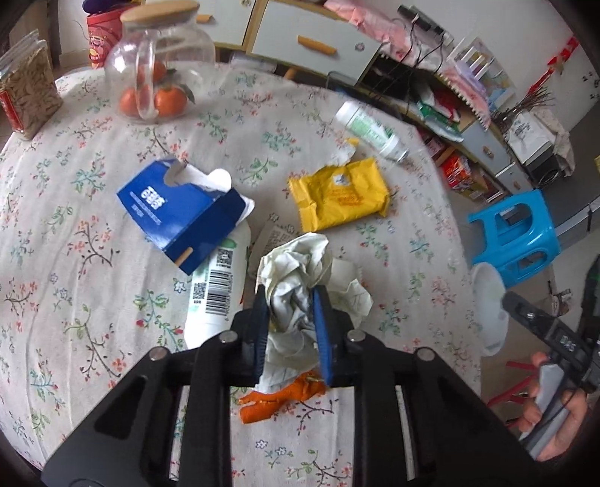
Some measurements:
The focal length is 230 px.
Distance of the surface at (338, 53) from camera < 100 centimeters? Write 1 for yes and 0 for no.
1

From the camera's point of view, how much farther is the surface at (429, 285) than the surface at (266, 421) (centimeters)? Roughly is fine. Number only.
11

Depth of the surface at (111, 158) from the viewer (centimeters)? Roughly is fine. Number only.
16

Tell me which of the surface at (191, 324) and the surface at (439, 308) is more distant from the lens.
surface at (439, 308)

Tell me the distance between the camera and the surface at (416, 259). Answer in centimeters. Roughly is fine. Number only.
26

Distance from the surface at (416, 259) to the surface at (191, 324) (centimeters)? Roughly is fine. Number only.
25

Can you measure the surface at (338, 53) to the surface at (266, 421) (centimeters)? Roughly is fine. Number only.
83

Any idea how far the surface at (429, 285) is from the surface at (111, 158) (centimeters)? Roughly is fine. Number only.
38

